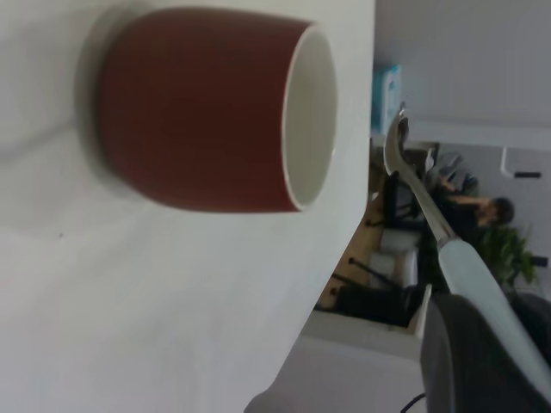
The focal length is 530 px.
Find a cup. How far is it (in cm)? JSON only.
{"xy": [197, 113], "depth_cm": 19.9}
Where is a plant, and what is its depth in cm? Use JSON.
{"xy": [508, 250], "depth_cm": 327.2}
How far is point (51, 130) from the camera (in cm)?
20.7
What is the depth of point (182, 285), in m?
0.32
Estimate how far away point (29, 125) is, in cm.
19.8
